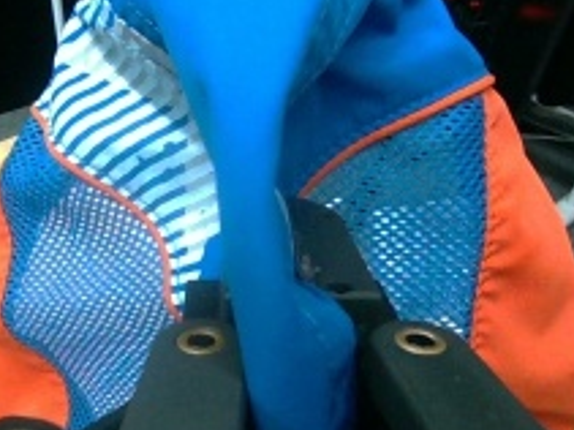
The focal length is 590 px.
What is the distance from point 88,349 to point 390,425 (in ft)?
0.280

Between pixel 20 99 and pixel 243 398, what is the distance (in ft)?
5.947

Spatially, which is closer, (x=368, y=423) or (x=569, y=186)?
(x=368, y=423)

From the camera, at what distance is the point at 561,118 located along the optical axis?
218.5cm

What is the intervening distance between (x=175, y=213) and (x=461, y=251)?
60mm

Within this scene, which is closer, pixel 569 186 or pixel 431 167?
pixel 431 167

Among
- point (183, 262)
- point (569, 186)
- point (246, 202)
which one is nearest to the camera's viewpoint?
point (246, 202)

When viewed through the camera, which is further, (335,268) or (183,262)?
(183,262)

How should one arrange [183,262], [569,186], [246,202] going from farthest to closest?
[569,186] → [183,262] → [246,202]

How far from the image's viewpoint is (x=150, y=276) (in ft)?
0.410

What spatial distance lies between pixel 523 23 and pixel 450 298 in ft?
6.522

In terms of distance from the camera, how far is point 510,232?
0.127 m

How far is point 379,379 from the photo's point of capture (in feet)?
0.234

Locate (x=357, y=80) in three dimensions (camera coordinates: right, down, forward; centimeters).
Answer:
(1.4, -2.8, 12.5)

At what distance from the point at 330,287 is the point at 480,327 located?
54 mm

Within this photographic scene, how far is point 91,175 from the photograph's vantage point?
12.8cm

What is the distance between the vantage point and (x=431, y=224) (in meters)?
0.128

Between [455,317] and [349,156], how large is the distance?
40 mm

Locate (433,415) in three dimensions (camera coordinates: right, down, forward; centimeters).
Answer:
(1.4, 2.0, 6.1)

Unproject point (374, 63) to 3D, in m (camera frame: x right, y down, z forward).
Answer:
(0.017, -0.031, 0.125)

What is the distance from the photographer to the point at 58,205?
0.132 metres

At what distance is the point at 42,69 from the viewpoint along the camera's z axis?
5.447 feet

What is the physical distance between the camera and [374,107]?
12.9 cm
